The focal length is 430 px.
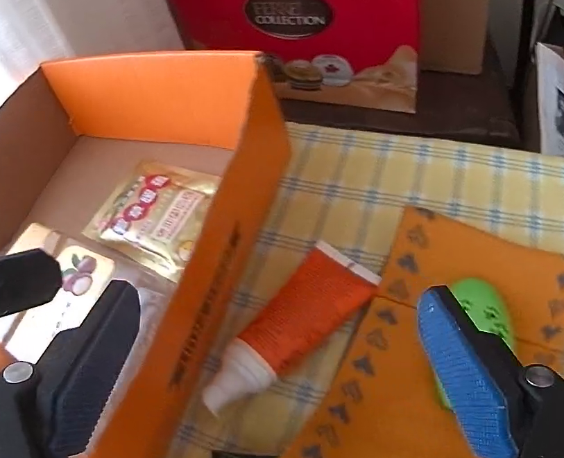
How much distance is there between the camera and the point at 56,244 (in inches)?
9.76

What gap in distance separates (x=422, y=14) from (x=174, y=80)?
395 millimetres

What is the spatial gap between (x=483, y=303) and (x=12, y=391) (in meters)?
0.210

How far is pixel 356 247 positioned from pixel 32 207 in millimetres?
303

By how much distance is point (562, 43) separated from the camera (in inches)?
24.46

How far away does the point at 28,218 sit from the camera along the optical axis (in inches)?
14.07

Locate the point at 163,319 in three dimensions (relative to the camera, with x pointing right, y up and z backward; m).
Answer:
(-0.049, -0.039, -0.173)

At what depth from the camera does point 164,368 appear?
0.188 metres

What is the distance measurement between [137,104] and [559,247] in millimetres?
341

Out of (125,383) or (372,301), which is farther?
(372,301)

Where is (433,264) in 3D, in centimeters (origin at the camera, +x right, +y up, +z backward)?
(8.8, -2.2, -23.8)

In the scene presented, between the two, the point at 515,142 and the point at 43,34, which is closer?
the point at 43,34

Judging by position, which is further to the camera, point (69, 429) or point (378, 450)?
point (378, 450)

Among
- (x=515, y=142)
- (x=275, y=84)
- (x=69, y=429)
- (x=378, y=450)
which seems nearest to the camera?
(x=69, y=429)

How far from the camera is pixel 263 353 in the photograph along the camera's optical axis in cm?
22.2

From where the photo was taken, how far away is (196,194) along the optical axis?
32.1cm

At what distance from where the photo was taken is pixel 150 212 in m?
0.319

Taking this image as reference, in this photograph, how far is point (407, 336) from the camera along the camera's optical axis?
23.0 cm

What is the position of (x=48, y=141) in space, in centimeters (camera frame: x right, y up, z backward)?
(-22.9, 8.0, -36.9)

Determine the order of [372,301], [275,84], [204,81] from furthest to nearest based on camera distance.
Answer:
[275,84]
[204,81]
[372,301]

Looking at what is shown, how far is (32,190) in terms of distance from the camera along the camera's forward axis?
363 millimetres

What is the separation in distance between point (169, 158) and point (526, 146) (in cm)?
46.3

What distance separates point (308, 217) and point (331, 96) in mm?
340
